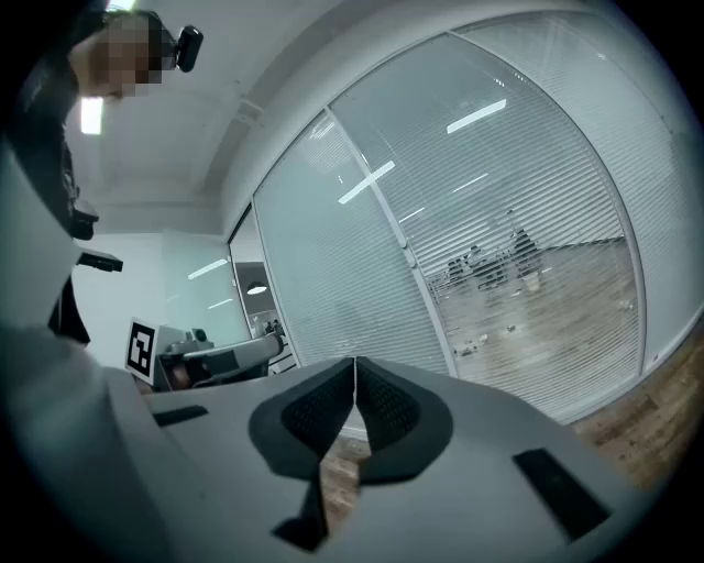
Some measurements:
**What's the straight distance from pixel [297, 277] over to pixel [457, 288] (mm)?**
Around 1043 mm, point to point.

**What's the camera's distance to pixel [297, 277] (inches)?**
48.0 in.

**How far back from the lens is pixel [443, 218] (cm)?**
Roughly 69.0 cm.

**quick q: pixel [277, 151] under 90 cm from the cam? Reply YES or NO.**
NO

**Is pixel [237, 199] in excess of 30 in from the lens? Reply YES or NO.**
YES

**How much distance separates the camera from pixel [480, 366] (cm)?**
I'd estimate 62.2 cm.

